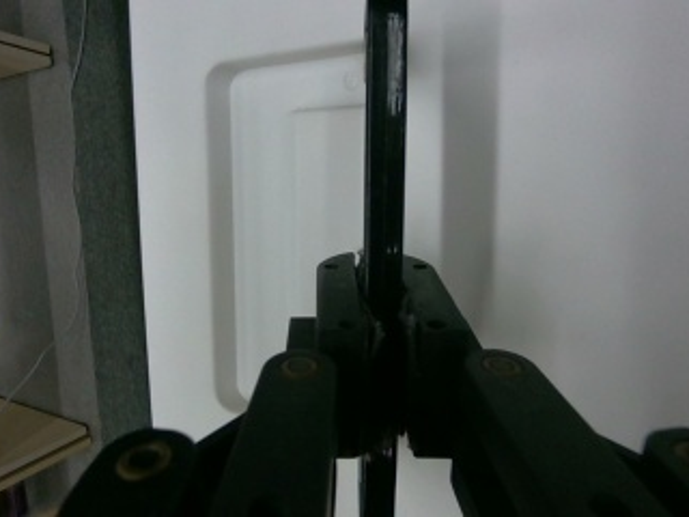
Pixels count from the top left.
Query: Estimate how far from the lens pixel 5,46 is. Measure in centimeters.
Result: That's 125 centimeters.
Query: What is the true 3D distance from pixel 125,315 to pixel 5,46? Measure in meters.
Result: Just about 0.81 meters.
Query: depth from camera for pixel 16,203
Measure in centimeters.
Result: 152 centimeters or so.
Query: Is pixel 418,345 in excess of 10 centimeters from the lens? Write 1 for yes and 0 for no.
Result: 0
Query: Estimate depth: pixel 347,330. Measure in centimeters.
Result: Somewhere near 8 centimeters.
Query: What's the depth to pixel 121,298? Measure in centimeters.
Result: Around 134 centimeters.
